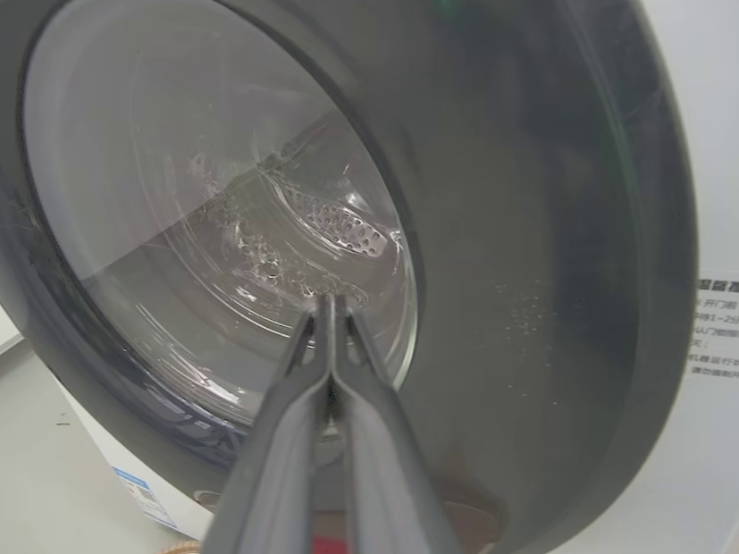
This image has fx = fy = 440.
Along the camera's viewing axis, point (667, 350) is 13.2 centimetres out.
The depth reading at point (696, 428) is 18.6 centimetres.
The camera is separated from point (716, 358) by 17.1 centimetres.
